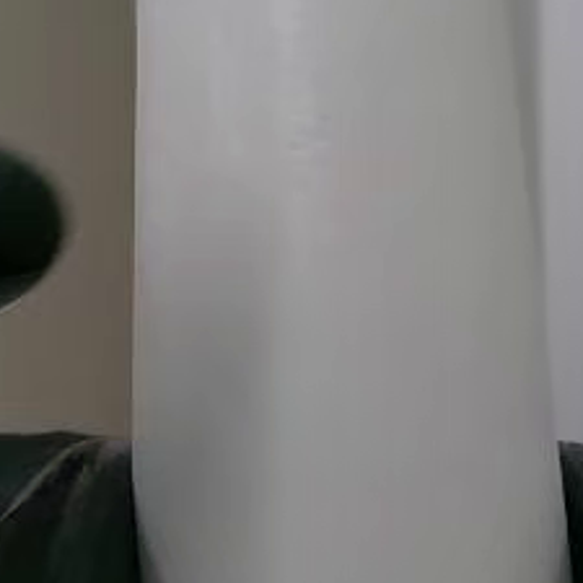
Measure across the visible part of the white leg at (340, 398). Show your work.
Physical size ≈ 3.1 cm
Edge pixels: (137, 399), (546, 398)
Size in pixels = √((546 − 137)² + (399 − 398)²) = 409 px
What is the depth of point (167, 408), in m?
0.078
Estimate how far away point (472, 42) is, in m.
0.079
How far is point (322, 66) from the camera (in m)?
0.075
